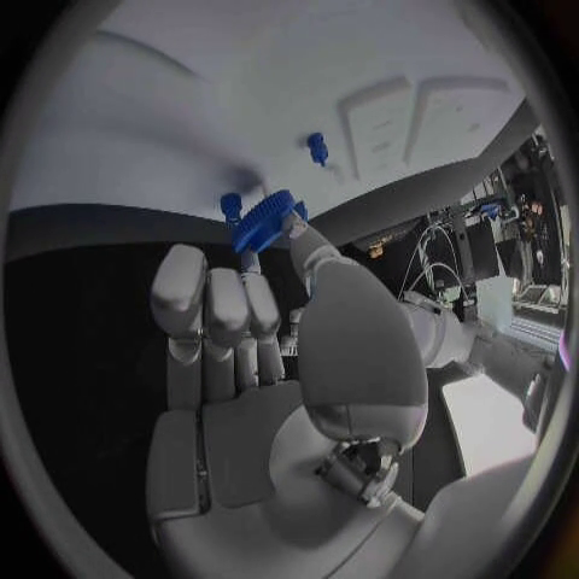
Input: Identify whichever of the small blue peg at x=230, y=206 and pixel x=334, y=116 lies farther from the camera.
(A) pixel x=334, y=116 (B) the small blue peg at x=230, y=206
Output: (B)
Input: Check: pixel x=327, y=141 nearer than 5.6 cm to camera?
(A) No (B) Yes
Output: (A)
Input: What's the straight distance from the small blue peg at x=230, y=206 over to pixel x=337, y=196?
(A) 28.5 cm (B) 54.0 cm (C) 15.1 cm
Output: (C)
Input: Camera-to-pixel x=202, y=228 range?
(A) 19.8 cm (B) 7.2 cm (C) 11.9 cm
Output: (A)
